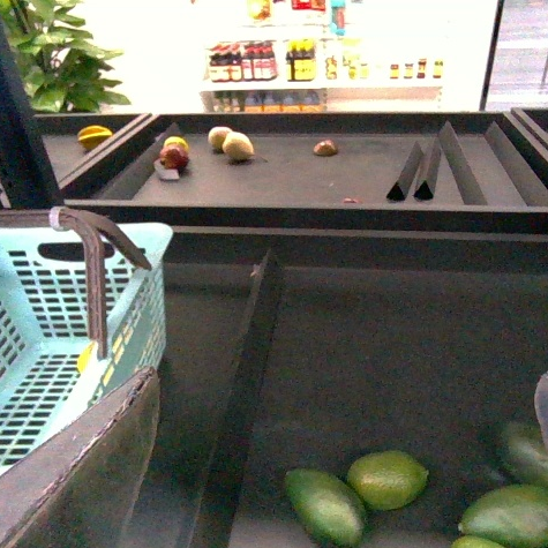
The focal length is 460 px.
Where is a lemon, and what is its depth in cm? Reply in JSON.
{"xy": [387, 478], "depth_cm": 47.2}
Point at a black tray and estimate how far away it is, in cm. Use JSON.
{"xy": [382, 374], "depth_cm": 65.9}
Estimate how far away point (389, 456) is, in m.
0.50
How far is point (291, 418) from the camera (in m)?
0.60
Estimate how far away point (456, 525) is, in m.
0.46
